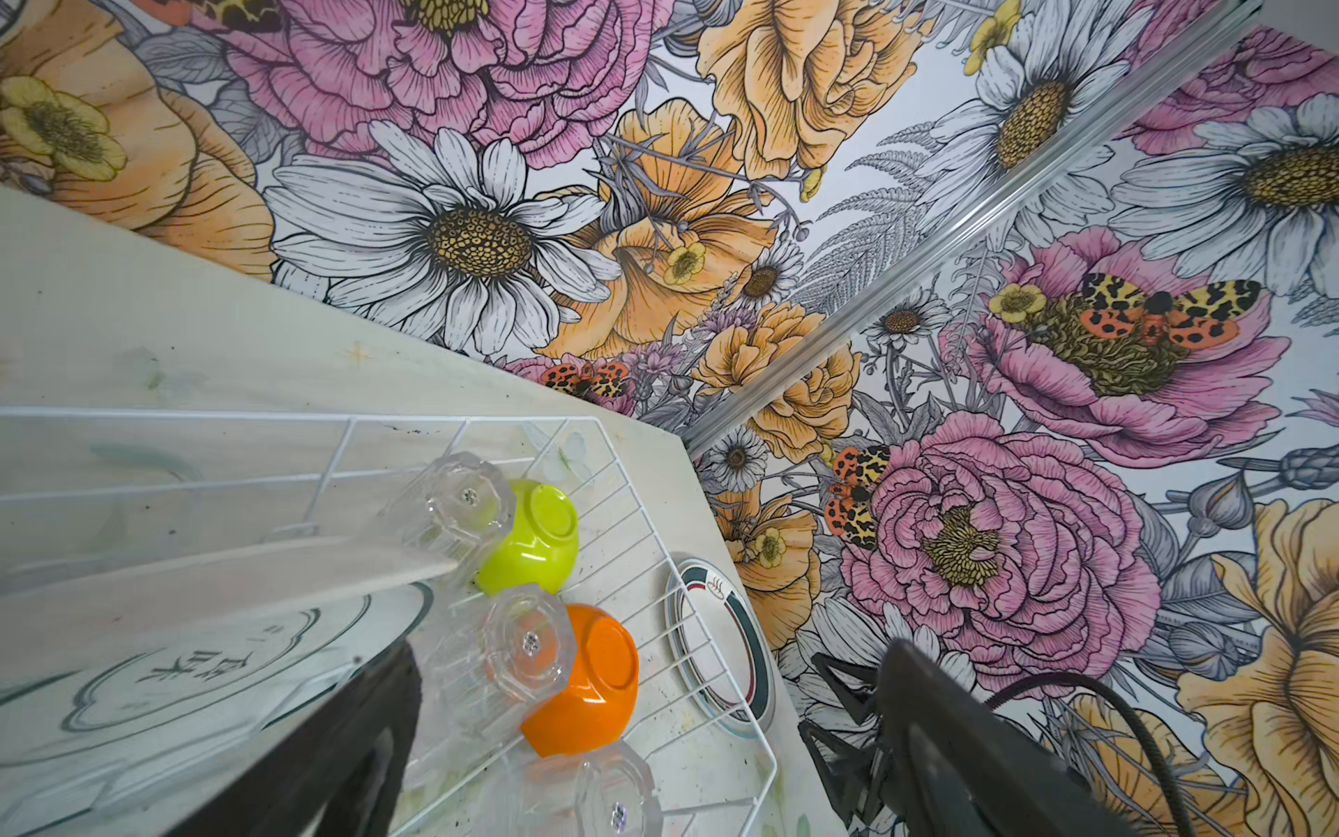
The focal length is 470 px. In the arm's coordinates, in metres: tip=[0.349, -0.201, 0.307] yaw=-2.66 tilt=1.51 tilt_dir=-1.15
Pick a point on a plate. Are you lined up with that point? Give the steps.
Plate: pixel (217, 586)
Where the gripper would land if lowered vertically: below the picture
Gap right in the picture ≈ -0.074 m
Gap up in the picture ≈ 0.044 m
Picture right, in the arm's axes = (cos(yaw), sin(yaw)) = (cos(-2.66), sin(-2.66)) = (-0.886, -0.463)
Picture up, in the arm's axes = (-sin(yaw), cos(yaw)) = (0.463, -0.886)
Move = gap right × picture right + gap up × picture up = -0.074 × (-0.886, -0.463) + 0.044 × (0.463, -0.886) = (0.086, -0.005) m
Target = tip + move = (0.349, -0.201) + (0.086, -0.005) = (0.435, -0.206) m
Distance to move = √(0.086² + (-0.005)²) = 0.086 m
Lined up (within 0.02 m)? 0.086 ≥ 0.02, so no
